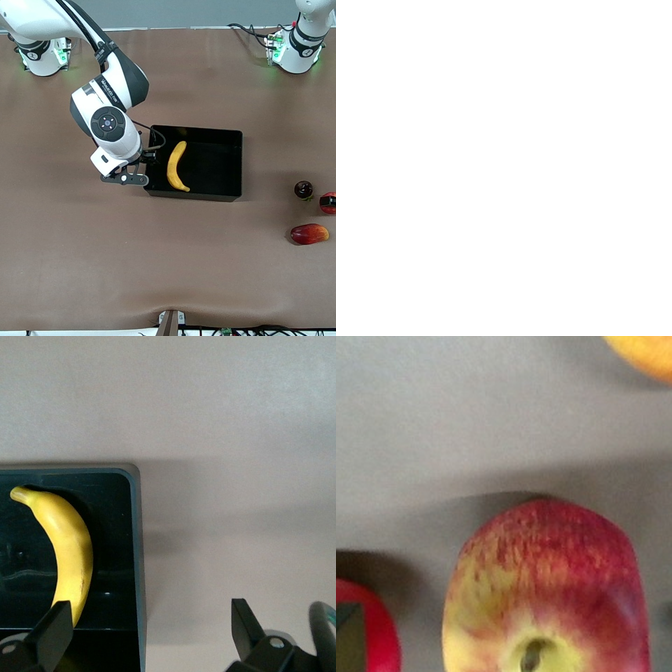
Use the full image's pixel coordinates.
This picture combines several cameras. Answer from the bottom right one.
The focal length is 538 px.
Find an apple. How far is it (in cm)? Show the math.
Pixel: (545, 618)
Edge pixels: (443, 618), (647, 618)
Span in the image = 647 - 443 = 204 px
Actual span: about 6.4 cm
Distance from the camera = focal length * actual span / span in the image = 538 * 6.4 / 204 = 16.9 cm
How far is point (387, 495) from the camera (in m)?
0.22
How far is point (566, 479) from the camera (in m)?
0.21
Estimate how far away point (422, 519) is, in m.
0.22
